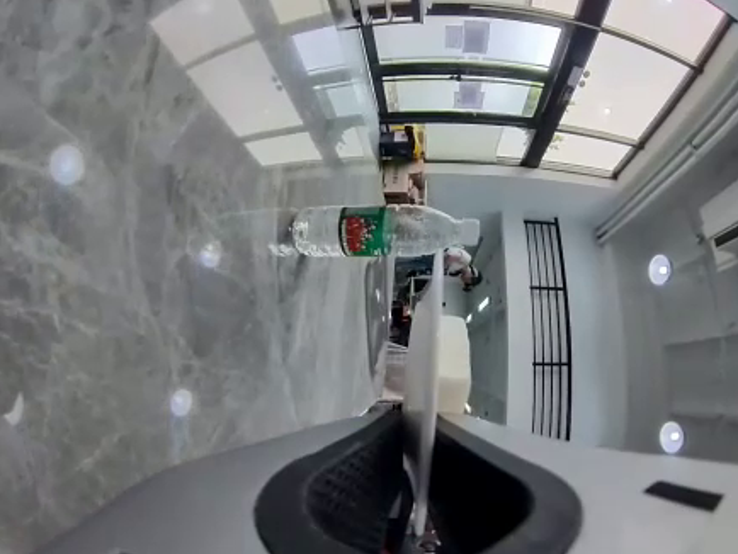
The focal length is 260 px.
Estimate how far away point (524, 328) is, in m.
4.67
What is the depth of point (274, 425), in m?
0.28
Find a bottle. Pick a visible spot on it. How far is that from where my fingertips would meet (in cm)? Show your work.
Where the fingertips would meet: pixel (424, 403), depth: about 11.0 cm
Bottle: pixel (402, 228), depth: about 29.8 cm
Forward = object depth - fingertip depth = 29.8 - 11.0 = 18.8 cm
Right of the fingertips: about -1.4 cm
Down from the fingertips: about -12.0 cm
Total distance = sqrt(forward^2 + right^2 + down^2) = sqrt(18.8^2 + (-1.4)^2 + (-12.0)^2) = 22.3 cm
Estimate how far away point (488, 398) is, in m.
4.93
